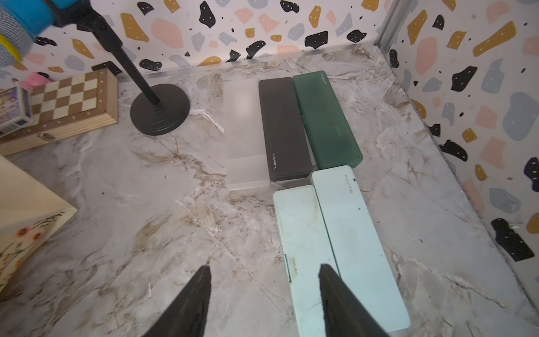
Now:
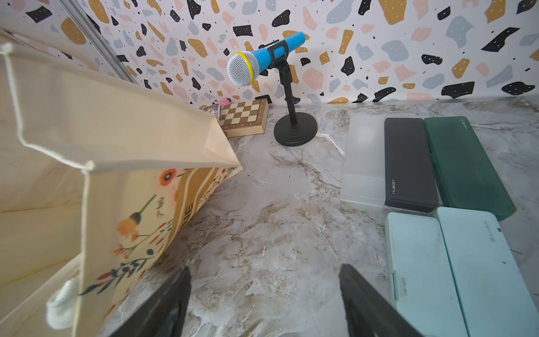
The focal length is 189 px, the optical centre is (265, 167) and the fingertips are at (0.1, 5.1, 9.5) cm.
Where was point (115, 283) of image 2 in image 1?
out of view
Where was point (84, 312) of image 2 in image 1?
out of view
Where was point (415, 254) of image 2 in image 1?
[299, 228]
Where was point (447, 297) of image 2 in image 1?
[327, 261]
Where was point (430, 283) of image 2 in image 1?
[314, 253]
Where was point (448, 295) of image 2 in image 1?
[327, 258]
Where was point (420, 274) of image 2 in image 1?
[305, 247]
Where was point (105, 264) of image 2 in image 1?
out of view
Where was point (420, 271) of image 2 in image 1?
[305, 245]
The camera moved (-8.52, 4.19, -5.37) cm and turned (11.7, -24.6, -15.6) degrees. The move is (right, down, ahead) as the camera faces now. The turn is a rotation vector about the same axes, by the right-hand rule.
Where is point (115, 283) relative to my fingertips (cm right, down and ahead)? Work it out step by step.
Match in image 1: out of view, so can't triangulate
Depth by eye: about 17.4 cm
Right of the camera: about -13.9 cm
Down from the camera: about 10.0 cm
From the fingertips = (right, down, depth) - fingertips = (-13.9, 10.0, 17.4) - (0.1, 5.1, 9.5) = (-14.0, 4.9, 7.9) cm
Would the fingertips close on that exact spot? no
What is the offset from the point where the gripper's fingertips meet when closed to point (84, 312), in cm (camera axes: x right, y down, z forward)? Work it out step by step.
Match in image 1: out of view, so can't triangulate
Depth by eye: about 15.1 cm
Right of the camera: about -14.5 cm
Down from the camera: about 10.9 cm
From the fingertips = (right, down, depth) - fingertips = (-14.5, 10.9, 15.1) - (0.1, 5.1, 9.5) = (-14.6, 5.8, 5.6) cm
Would the fingertips close on that exact spot? no
